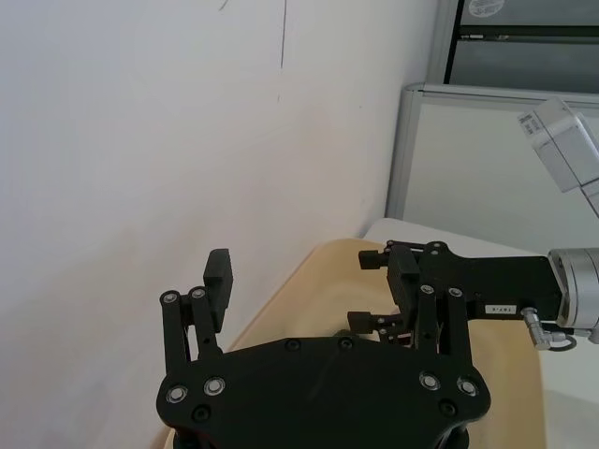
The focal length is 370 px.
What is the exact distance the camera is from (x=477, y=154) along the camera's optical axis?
0.722 meters

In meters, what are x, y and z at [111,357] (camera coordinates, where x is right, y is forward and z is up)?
(-0.113, 0.221, -0.080)

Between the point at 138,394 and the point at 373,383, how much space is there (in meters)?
0.211

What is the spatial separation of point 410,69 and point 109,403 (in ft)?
2.450

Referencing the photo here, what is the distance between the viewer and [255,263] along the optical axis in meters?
0.361

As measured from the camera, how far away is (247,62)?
0.274 meters

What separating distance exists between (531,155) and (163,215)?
70.2cm

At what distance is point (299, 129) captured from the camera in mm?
377

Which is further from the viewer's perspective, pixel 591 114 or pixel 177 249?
pixel 591 114

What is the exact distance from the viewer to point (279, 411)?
0.096 m

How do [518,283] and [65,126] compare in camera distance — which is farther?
[518,283]

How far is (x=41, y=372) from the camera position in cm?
18.1

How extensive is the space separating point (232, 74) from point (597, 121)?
0.677 meters

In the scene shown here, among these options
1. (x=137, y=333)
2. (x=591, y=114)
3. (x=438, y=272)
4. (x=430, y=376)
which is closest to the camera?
(x=430, y=376)

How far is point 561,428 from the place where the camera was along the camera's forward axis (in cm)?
41.3

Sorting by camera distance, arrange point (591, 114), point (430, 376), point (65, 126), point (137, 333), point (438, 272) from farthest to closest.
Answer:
point (591, 114)
point (438, 272)
point (137, 333)
point (65, 126)
point (430, 376)

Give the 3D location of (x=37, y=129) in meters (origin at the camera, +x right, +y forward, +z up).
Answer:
(-0.112, 0.156, 0.041)

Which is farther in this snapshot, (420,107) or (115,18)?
(420,107)

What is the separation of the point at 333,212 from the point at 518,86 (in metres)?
0.605

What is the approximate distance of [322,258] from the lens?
19.21 inches

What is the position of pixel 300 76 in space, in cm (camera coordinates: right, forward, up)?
(0.2, 35.1, 14.3)

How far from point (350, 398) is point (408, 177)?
74.8 cm

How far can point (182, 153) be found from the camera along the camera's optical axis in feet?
0.778
